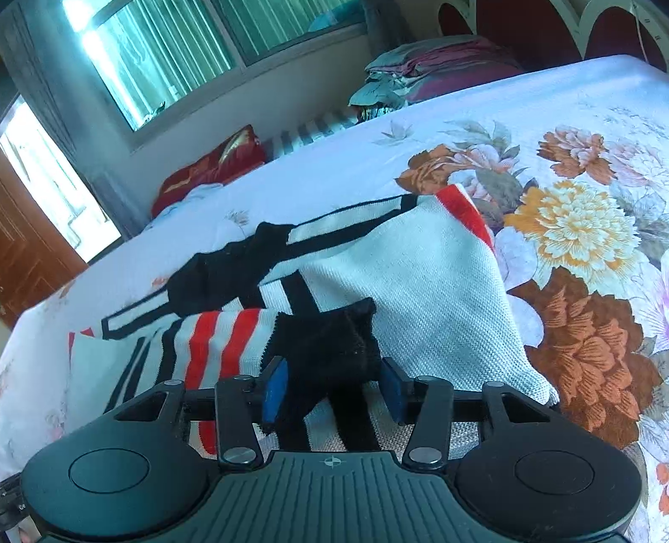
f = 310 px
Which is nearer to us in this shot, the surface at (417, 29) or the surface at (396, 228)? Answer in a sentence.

It looks like the surface at (396, 228) is nearer.

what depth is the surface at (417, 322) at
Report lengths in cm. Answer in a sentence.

I'd say 17.1 centimeters.

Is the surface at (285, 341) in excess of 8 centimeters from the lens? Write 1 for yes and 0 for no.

1

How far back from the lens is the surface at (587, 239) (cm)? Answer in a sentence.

It's 17.4 centimeters away.

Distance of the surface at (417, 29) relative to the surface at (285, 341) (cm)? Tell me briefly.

About 192.3 centimeters.

